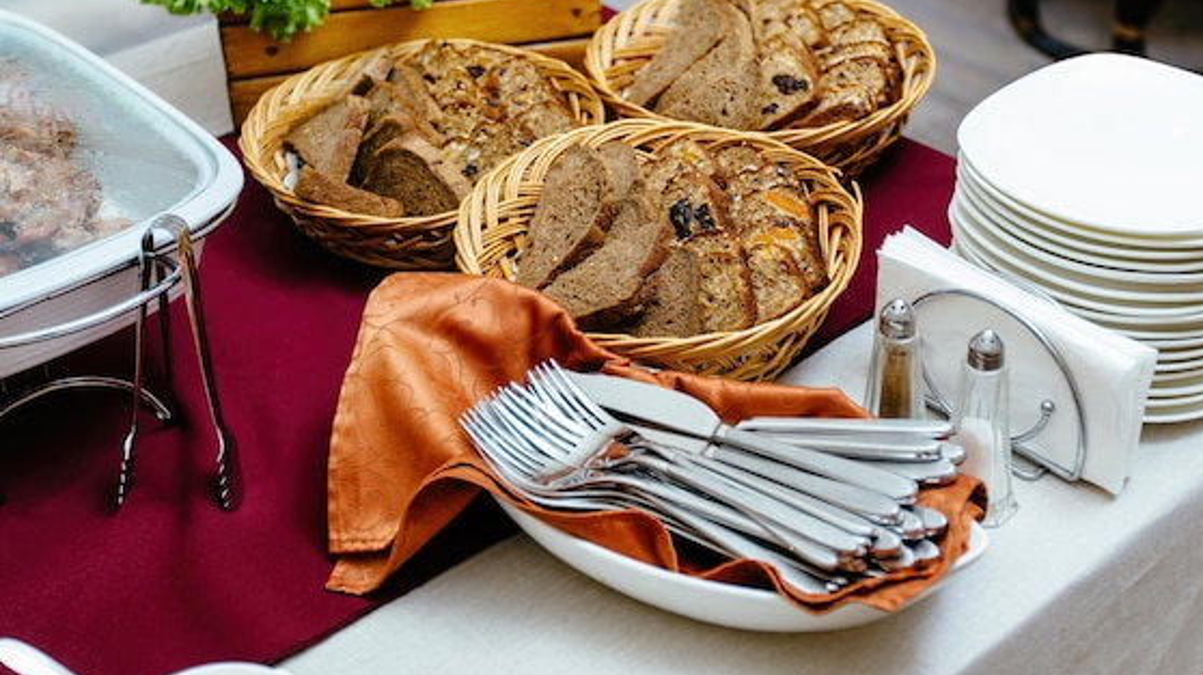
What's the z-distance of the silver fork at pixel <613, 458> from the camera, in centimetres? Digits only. 109
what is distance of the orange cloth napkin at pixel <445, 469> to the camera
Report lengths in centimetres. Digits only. 108
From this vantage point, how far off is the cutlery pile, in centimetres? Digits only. 106
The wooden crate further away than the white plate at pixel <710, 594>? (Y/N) Y
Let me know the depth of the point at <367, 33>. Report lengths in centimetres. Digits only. 152
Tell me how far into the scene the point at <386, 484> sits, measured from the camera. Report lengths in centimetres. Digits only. 113
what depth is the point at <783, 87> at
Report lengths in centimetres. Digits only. 142
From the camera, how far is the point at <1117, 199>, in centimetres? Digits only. 119
